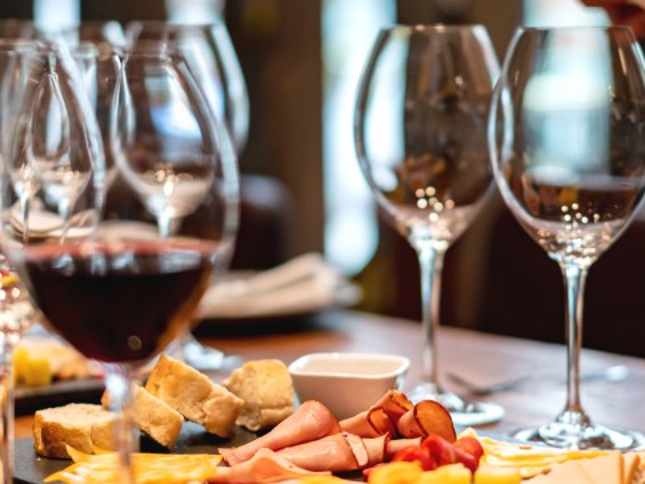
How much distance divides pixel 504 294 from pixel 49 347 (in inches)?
36.0

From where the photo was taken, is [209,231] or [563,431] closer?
[209,231]

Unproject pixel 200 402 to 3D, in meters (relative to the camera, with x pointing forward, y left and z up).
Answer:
(1.07, 0.08, -0.11)

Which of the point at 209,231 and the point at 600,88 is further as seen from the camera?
the point at 600,88

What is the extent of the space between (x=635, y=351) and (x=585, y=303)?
0.09 metres

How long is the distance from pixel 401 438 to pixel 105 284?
0.31 metres

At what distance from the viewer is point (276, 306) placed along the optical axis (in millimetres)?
1781

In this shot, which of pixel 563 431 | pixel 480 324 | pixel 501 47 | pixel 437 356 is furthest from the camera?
pixel 501 47

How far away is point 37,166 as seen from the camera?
2.58ft

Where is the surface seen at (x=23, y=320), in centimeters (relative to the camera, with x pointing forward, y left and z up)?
(87, 17, -4)

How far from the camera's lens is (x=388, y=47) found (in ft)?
4.36

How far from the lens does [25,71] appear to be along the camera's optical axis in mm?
787

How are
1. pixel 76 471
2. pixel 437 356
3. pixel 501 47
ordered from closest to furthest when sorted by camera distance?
pixel 76 471 < pixel 437 356 < pixel 501 47

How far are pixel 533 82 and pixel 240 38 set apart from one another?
10.5 ft

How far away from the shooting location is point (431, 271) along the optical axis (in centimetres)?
134

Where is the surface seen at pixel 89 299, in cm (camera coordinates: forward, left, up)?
(77, 12, -3)

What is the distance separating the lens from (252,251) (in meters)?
2.69

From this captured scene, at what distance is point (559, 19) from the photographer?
3.65 meters

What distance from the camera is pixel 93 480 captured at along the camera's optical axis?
3.12ft

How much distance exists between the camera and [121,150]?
0.75m

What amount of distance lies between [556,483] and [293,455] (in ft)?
0.55

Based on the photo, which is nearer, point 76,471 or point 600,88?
point 76,471

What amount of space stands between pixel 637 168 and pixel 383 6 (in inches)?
135
